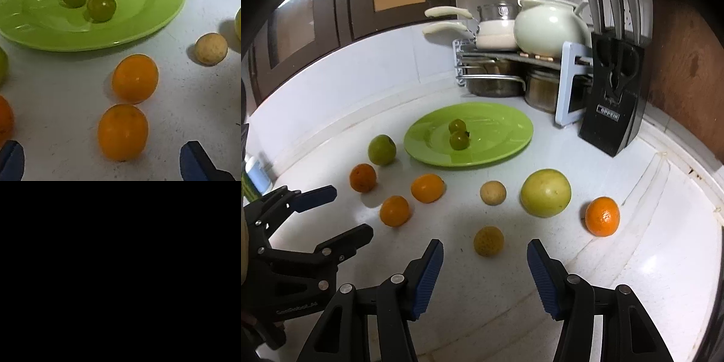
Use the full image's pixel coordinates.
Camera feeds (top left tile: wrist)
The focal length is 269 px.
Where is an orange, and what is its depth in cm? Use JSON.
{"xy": [123, 132], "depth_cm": 14.9}
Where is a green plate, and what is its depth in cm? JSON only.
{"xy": [144, 23], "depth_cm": 24.1}
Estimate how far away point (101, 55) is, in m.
0.24
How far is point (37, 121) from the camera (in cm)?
19.2
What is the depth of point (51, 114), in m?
0.20
